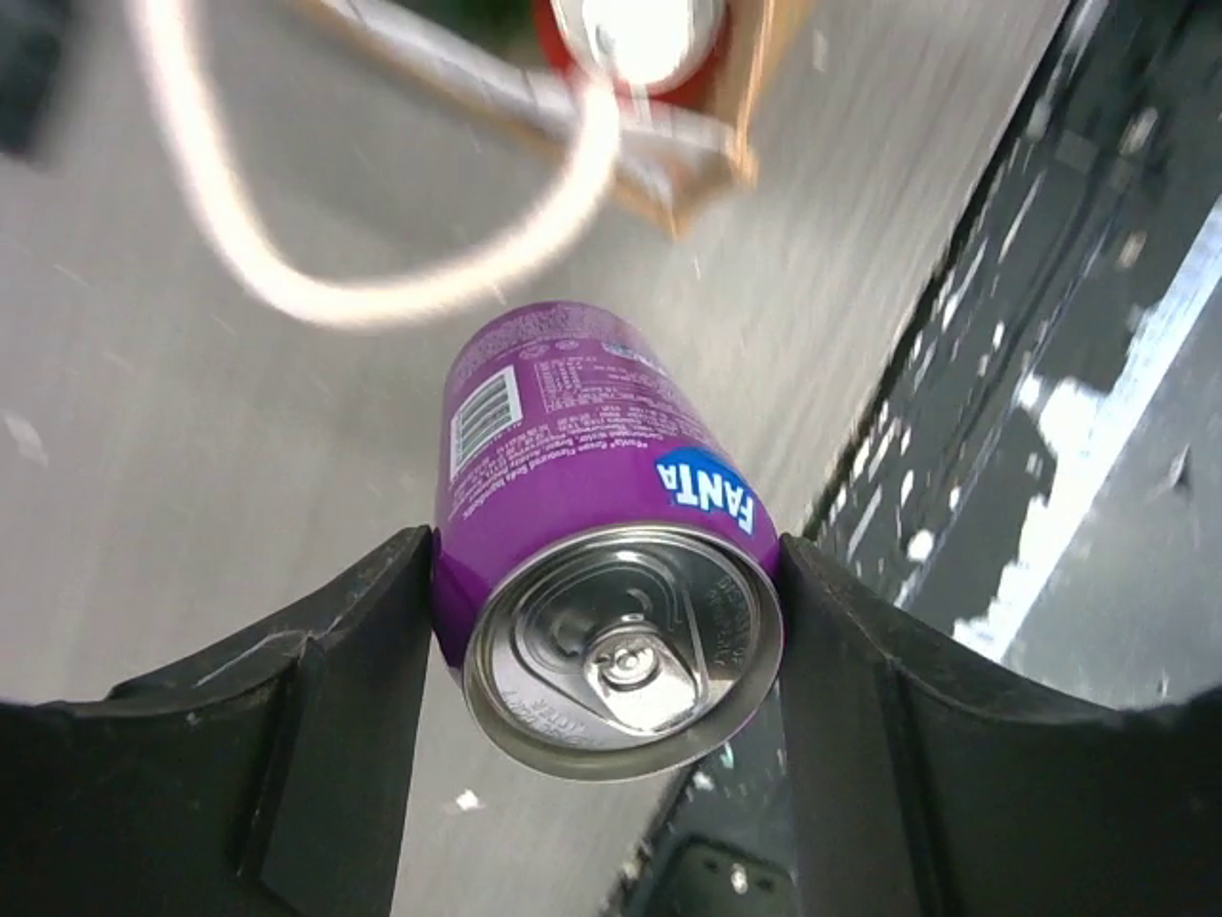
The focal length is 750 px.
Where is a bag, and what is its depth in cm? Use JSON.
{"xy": [663, 191], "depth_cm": 33.4}
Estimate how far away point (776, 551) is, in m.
0.127
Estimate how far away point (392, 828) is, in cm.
11.5
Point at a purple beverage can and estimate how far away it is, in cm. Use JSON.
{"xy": [608, 610], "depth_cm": 11.8}
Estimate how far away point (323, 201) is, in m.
0.347
